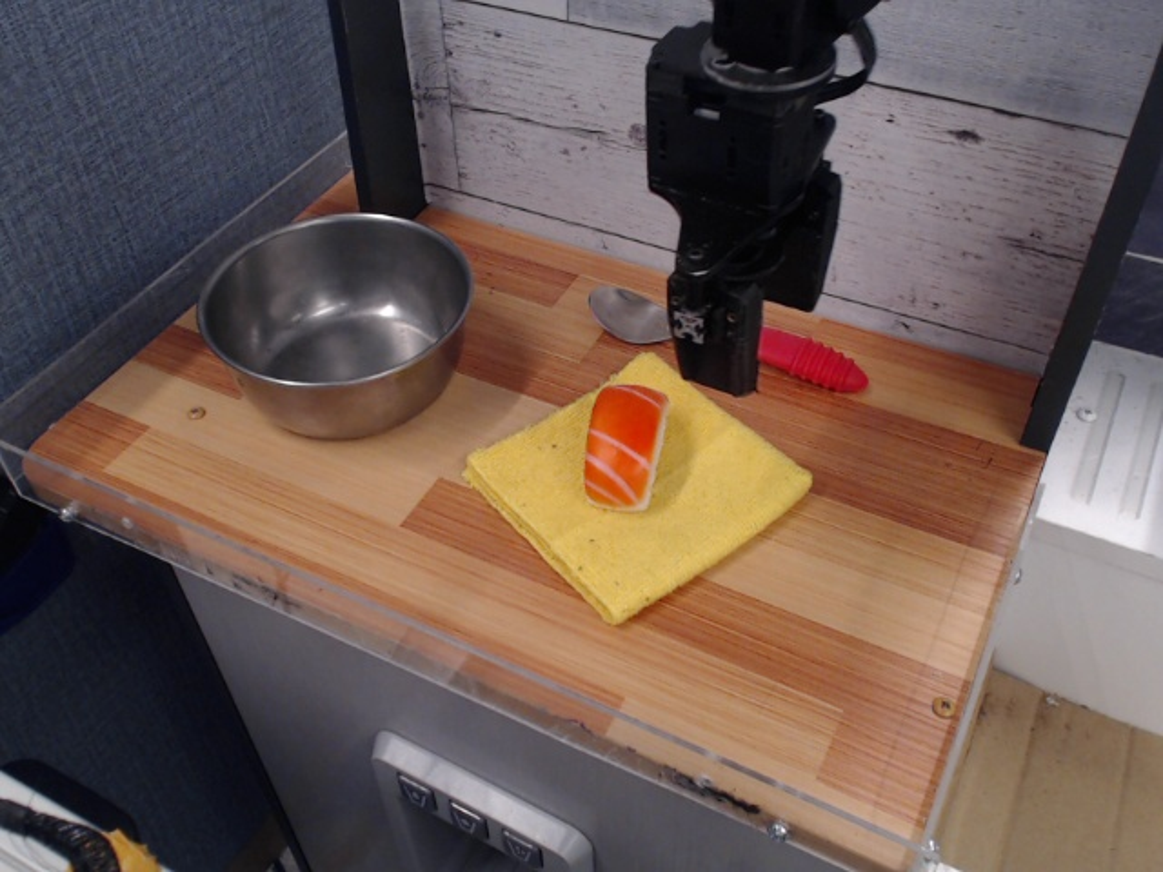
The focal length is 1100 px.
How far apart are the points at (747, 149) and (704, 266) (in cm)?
4.0
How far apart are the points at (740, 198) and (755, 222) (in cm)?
1.1
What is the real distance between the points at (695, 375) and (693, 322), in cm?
4.4
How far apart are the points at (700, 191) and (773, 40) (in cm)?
5.7
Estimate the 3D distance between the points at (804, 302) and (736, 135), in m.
0.097
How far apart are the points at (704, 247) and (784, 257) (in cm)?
8.1
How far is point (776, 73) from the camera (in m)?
0.317
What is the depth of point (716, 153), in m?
0.343
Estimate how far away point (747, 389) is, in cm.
37.6
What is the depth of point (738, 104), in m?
0.328
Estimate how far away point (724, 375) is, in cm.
37.7
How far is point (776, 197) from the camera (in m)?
0.343
